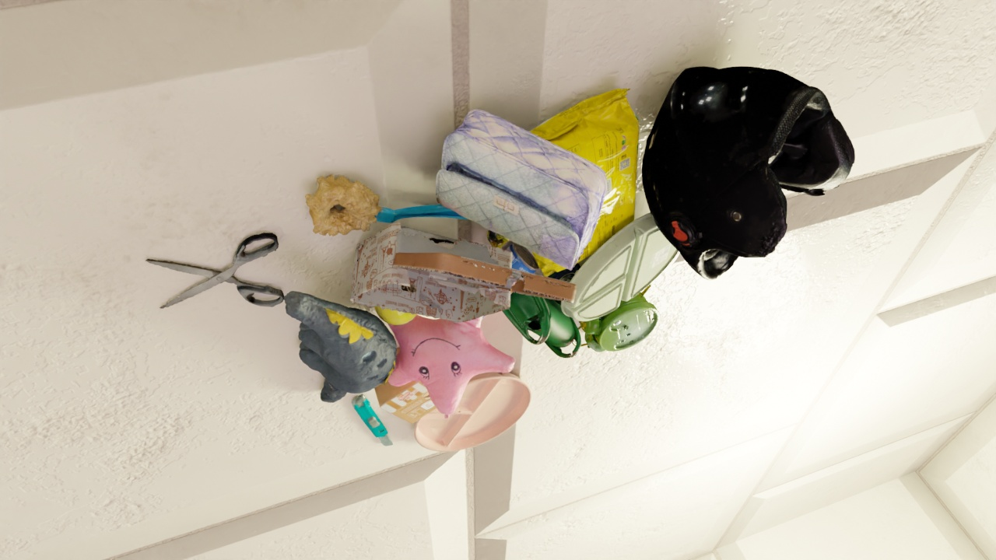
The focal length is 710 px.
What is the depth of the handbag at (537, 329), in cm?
109.0
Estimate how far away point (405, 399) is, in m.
1.095
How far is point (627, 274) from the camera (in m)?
1.047
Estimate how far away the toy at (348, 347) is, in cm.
98.4
